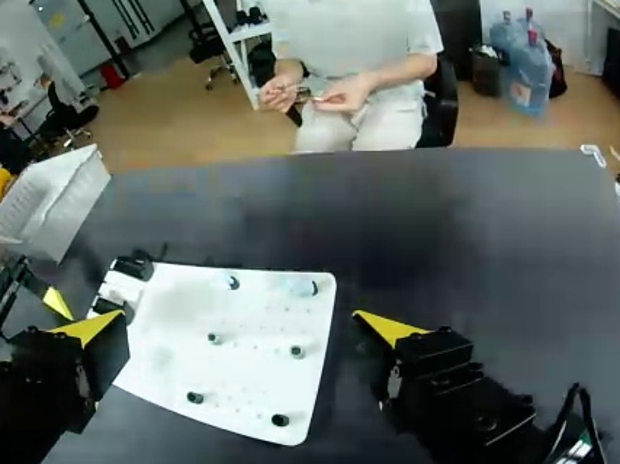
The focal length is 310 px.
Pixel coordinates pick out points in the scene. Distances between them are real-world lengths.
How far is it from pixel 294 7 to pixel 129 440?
923 millimetres

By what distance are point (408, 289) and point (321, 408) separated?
0.126 meters

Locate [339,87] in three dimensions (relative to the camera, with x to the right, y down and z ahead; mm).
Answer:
(76, -322, 640)

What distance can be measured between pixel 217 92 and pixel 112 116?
1.585 meters

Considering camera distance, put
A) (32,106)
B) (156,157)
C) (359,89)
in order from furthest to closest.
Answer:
(32,106), (156,157), (359,89)

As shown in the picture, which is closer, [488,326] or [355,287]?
[488,326]

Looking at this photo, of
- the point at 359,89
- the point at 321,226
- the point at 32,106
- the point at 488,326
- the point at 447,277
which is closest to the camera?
the point at 488,326

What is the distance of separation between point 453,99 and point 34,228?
1.121 meters

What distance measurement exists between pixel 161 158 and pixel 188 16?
2490mm

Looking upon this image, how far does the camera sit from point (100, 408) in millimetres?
238

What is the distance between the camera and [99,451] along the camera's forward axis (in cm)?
20.5

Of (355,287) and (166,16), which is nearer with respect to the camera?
(355,287)

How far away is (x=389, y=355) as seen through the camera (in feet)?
0.293

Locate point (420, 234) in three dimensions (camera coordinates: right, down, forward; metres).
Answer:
(0.112, 0.003, 0.297)

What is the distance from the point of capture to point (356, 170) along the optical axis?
372mm

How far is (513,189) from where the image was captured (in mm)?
297

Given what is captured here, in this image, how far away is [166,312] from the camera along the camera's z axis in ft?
0.976

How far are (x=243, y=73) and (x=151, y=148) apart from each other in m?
0.928

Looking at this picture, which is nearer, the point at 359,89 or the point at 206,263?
the point at 206,263

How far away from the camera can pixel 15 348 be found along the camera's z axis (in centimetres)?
5.1

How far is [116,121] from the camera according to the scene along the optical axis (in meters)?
2.725

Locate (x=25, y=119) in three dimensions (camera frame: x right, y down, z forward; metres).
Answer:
(-3.868, -1.545, 2.669)

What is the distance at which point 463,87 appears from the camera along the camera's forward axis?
169.3 centimetres
